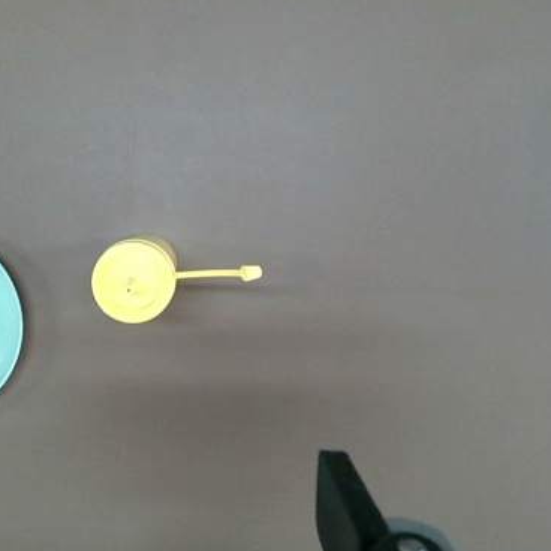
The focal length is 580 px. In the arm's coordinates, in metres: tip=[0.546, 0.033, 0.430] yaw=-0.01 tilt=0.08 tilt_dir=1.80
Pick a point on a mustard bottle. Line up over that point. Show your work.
Mustard bottle: at (134, 280)
Where the gripper would land: (185, 296)
Gap right in the picture: about -0.033 m
Gap up in the picture: about 0.031 m
Picture right, in the arm's axes = (cos(yaw), sin(yaw)) = (cos(-0.01), sin(-0.01)) = (1.000, -0.010)
Picture up, in the arm's axes = (-sin(yaw), cos(yaw)) = (0.010, 1.000)
Move = gap right * picture right + gap up * picture up = -0.033 * (1.000, -0.010) + 0.031 * (0.010, 1.000) = (-0.033, 0.031) m
Target = tip + move = (0.546, 0.033) + (-0.033, 0.031) = (0.513, 0.064) m
Distance to move = sqrt((-0.033)^2 + 0.031^2) = 0.045 m
Lined up before the move (within 0.02 m)? 0.045 >= 0.02, so no
